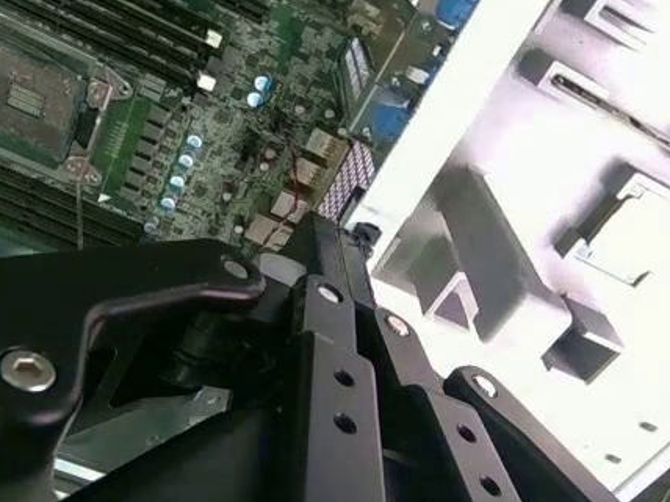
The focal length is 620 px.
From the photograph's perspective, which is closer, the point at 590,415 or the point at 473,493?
the point at 473,493

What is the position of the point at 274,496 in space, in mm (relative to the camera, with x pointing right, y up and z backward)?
(-7, -29, -71)

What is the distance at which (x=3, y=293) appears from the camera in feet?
0.25

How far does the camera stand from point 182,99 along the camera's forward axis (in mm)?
333

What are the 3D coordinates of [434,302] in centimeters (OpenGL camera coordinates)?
(5.8, -3.1, -37.3)

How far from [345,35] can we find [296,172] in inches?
2.92

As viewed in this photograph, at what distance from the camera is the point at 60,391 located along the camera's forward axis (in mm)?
66

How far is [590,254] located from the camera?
0.39 m

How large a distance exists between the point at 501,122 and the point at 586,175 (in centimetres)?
6.3

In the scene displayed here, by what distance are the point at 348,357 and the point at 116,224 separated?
297mm

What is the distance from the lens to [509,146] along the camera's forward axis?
367 millimetres

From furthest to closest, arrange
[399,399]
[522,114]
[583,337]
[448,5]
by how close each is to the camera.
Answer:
1. [583,337]
2. [522,114]
3. [448,5]
4. [399,399]

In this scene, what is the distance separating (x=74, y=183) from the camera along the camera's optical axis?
0.35 metres

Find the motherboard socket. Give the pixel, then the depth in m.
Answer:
[18, 89], 0.322 m

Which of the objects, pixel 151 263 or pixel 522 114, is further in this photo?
pixel 522 114

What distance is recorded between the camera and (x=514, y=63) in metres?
0.34

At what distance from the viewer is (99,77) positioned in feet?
1.06

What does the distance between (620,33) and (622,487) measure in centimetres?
37.8
